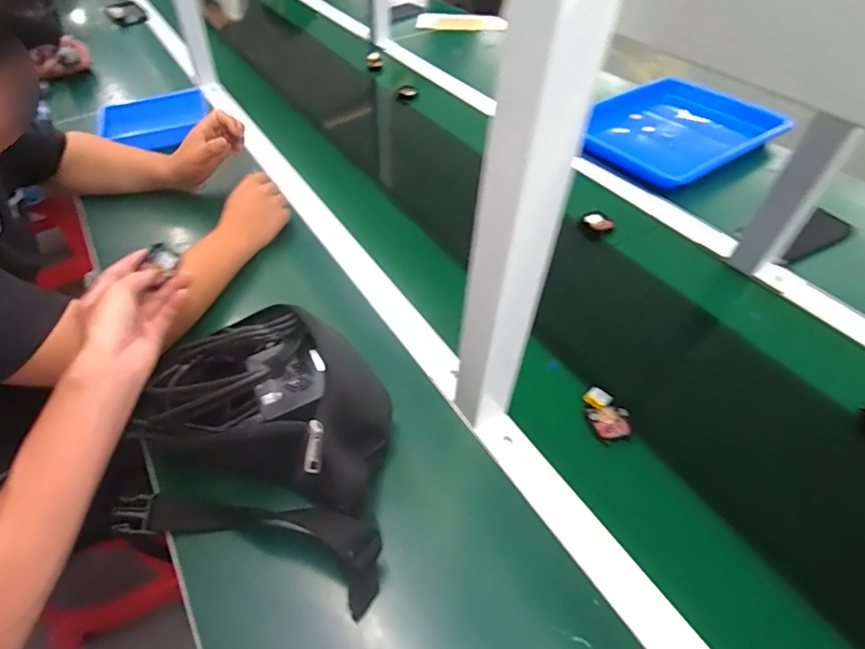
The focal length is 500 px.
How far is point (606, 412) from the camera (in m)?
0.51
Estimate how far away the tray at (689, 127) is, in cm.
87.4
